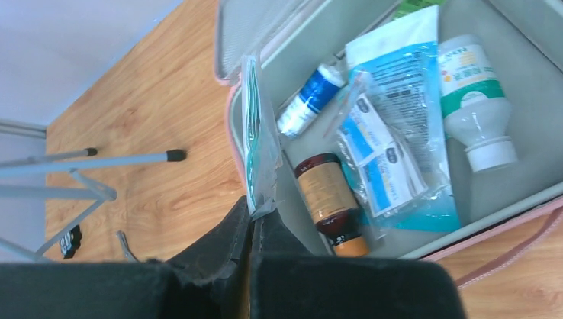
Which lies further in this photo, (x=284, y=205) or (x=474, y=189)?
(x=284, y=205)

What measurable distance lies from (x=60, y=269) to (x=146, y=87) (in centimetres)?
63.2

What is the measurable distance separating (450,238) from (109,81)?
72.2 cm

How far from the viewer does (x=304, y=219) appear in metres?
0.332

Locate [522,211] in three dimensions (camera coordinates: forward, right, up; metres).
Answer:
(0.193, 0.139, -0.030)

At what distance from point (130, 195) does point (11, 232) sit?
0.505 metres

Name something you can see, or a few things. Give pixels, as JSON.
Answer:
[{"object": "packet", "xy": [259, 147]}]

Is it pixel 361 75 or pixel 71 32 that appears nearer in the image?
pixel 361 75

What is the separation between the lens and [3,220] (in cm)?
81.5

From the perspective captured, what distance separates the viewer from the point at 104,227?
63.3 centimetres

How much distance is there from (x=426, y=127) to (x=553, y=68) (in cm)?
9.8

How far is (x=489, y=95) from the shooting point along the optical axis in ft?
0.773

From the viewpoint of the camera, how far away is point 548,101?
0.815ft

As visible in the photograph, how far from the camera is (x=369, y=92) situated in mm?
292

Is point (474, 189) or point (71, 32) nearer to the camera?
point (474, 189)

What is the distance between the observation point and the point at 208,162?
0.473 meters

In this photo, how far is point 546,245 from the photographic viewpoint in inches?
9.66

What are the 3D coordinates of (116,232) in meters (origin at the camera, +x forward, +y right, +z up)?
(0.608, -0.317, -0.140)
